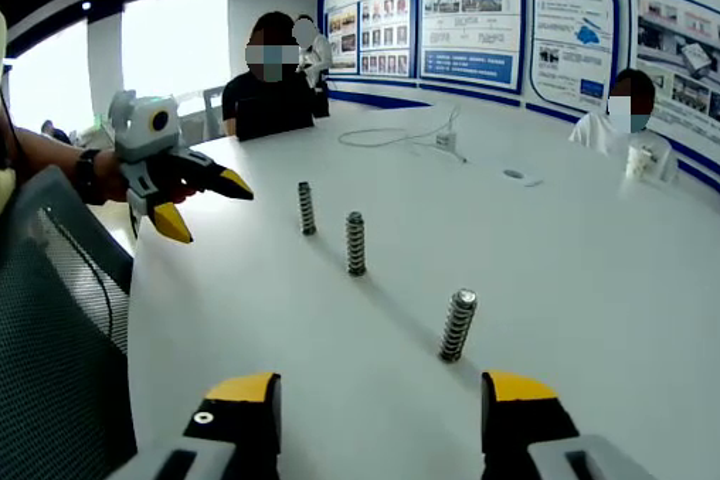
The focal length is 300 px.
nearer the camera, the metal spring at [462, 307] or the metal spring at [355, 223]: metal spring at [462, 307]
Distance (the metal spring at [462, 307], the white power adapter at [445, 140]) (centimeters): 48.9
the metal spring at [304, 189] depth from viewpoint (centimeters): 29.4
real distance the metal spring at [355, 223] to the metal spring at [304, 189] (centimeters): 9.0
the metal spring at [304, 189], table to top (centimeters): 5.4
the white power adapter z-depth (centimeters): 58.0
